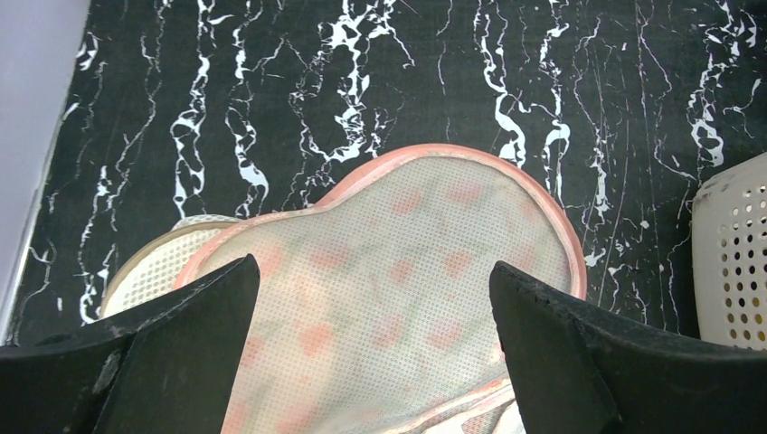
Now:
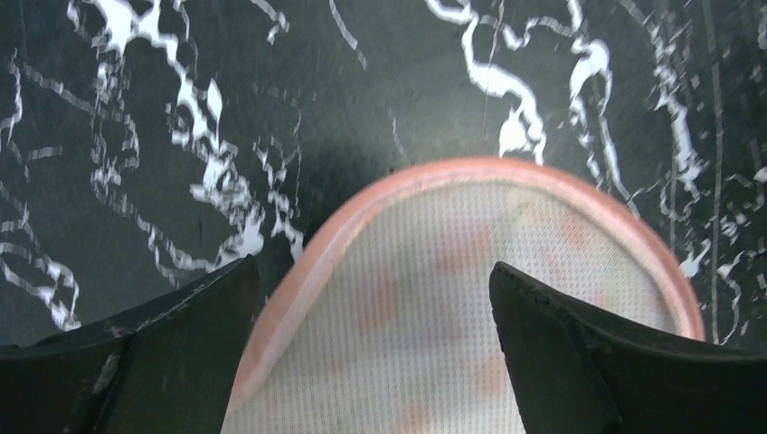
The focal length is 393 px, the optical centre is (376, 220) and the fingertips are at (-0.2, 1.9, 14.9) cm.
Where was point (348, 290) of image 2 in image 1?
[392, 188]
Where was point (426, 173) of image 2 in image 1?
[456, 149]
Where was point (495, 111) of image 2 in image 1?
[502, 137]
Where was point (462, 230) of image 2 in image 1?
[465, 184]
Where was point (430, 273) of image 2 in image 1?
[440, 198]
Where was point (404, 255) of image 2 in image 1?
[430, 184]
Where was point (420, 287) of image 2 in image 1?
[432, 203]
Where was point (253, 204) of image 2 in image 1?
[362, 134]
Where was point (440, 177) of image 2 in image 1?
[462, 153]
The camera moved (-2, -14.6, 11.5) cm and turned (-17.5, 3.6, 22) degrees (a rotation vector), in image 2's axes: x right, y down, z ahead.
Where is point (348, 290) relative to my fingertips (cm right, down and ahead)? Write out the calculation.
Match in image 1: (392, 188)
Lens distortion: small
With the camera's turn undone = (392, 188) rotated by (17.5, -3.6, -22) degrees = (330, 64)
Disparity in y = 64 - 290 = -226 px
Pixels from centre = 64 - 220 = -156 px
Depth = (focal length * move down - pixels from centre * move ahead) / disparity = (393 * (-14.6) - (-156) * 11.5) / (-226) = (-5737.8 - (-1794)) / (-226) = -3943.8 / (-226) = 17.5 cm
Right of the camera = (x - centre x) * depth / focal length = (348 - 376) * 17.5 / 393 = -1.2 cm
Down from the camera = (y - centre y) * depth / focal length = (290 - 220) * 17.5 / 393 = 3.1 cm
From the fingertips = (right, down, depth) - fingertips = (-1.2, 3.1, 17.5) - (-0.2, 1.9, 14.9) = (-1.0, 1.2, 2.6) cm
Would the fingertips close on that exact spot? no
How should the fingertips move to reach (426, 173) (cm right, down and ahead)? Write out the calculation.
Match in image 1: (456, 149)
Lens distortion: small
With the camera's turn undone = (456, 149) rotated by (17.5, -3.6, -22) degrees = (379, -7)
Disparity in y = -7 - 173 = -180 px
Pixels from centre = -7 - 220 = -227 px
Depth = (focal length * move down - pixels from centre * move ahead) / disparity = (393 * (-14.6) - (-227) * 11.5) / (-180) = (-5737.8 - (-2610.5)) / (-180) = -3127.3 / (-180) = 17.4 cm
Right of the camera = (x - centre x) * depth / focal length = (426 - 376) * 17.4 / 393 = 2.2 cm
Down from the camera = (y - centre y) * depth / focal length = (173 - 220) * 17.4 / 393 = -2.1 cm
From the fingertips = (right, down, depth) - fingertips = (2.2, -2.1, 17.4) - (-0.2, 1.9, 14.9) = (2.4, -4.0, 2.5) cm
Would the fingertips close on that exact spot? no
